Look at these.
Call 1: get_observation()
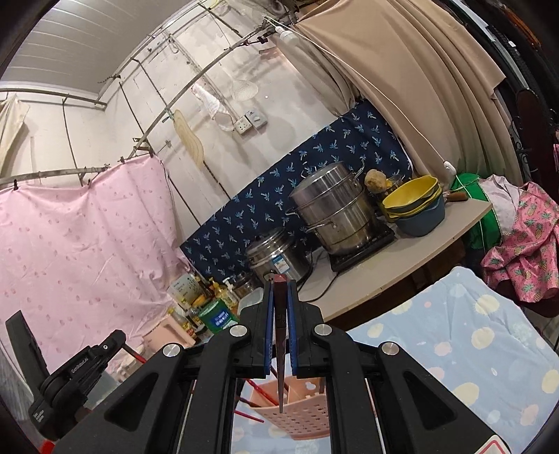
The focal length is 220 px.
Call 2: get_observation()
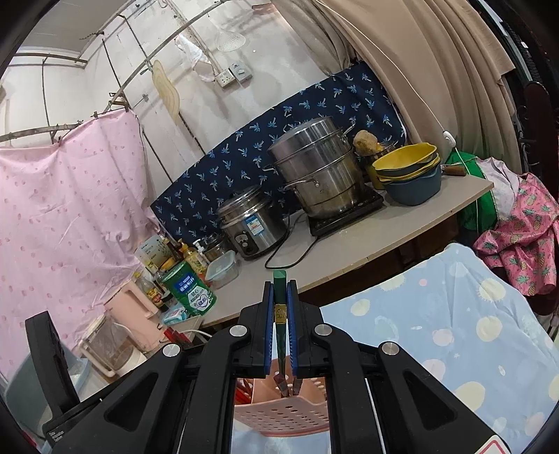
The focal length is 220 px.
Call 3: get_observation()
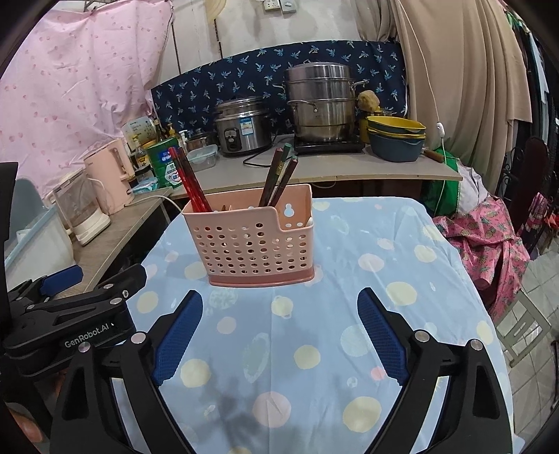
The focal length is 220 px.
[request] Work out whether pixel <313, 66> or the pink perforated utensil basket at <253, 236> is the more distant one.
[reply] pixel <313, 66>
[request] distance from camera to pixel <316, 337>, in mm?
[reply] 268
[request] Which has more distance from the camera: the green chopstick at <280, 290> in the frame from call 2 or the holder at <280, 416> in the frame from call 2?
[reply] holder
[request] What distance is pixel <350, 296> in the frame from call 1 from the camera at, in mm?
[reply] 634
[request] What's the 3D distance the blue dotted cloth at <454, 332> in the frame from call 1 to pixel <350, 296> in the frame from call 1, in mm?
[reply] 365
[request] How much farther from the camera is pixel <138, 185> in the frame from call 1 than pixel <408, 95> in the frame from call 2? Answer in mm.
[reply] 430
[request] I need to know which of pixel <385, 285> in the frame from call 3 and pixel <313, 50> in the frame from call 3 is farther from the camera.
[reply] pixel <313, 50> in the frame from call 3
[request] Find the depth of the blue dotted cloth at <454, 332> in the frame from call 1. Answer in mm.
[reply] 291
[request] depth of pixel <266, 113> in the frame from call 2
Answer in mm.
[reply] 912
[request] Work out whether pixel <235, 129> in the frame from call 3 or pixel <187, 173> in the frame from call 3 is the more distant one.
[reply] pixel <235, 129> in the frame from call 3
